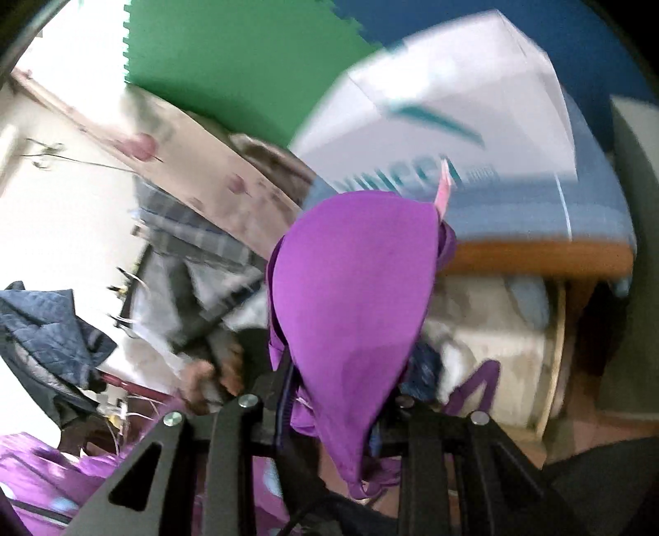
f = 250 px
As for the purple underwear seen at 354,297 and point 141,148, the farther away is point 141,148.
The 3D distance between the purple underwear seen at 354,297 and point 472,217 comes to 0.178 m.
Point 472,217 sits 0.201 m from the camera.
Point 252,240 sits 0.903 m from the camera.
Out of point 419,295 and point 540,283, closest to the camera is point 419,295.
In this image, the depth of point 506,201 is roughly 0.181 m.
The distance from the camera to point 362,452 is 0.084 m.
